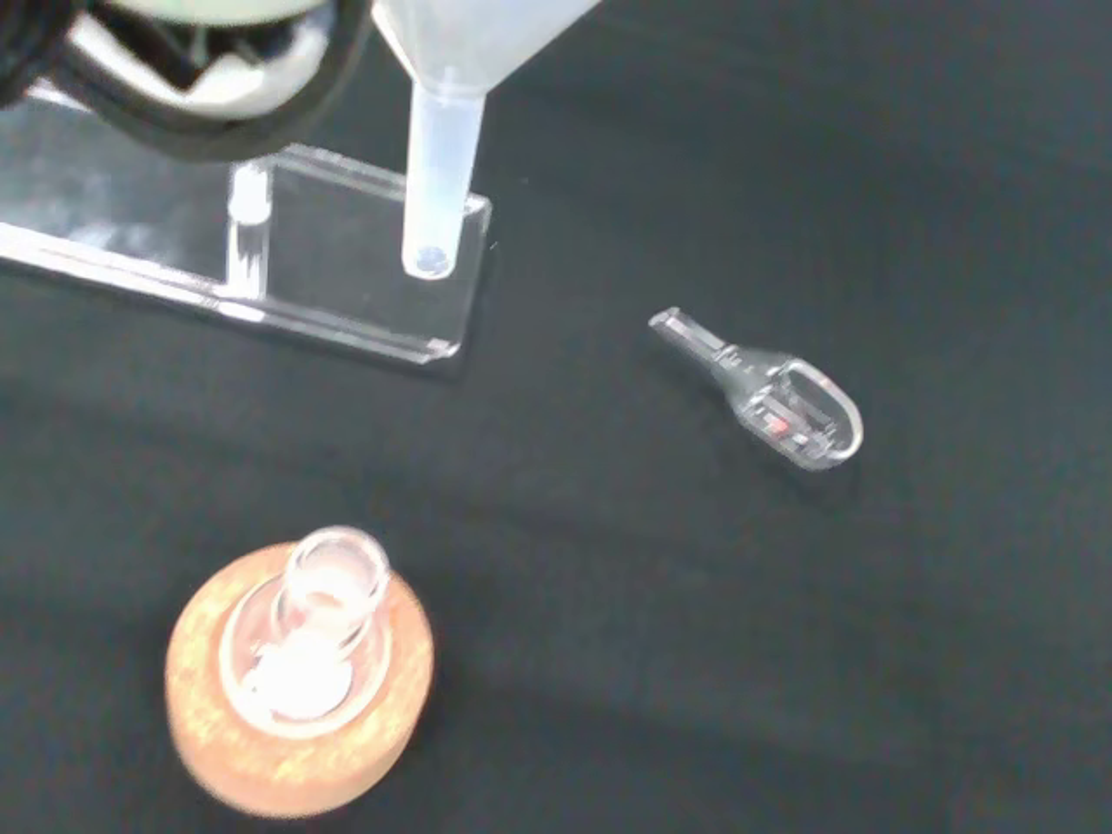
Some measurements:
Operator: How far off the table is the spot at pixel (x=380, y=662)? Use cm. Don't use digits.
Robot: Four centimetres.
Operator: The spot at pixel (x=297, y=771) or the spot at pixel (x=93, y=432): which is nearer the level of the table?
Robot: The spot at pixel (x=93, y=432).
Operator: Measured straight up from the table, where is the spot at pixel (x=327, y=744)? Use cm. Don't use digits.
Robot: Three centimetres.
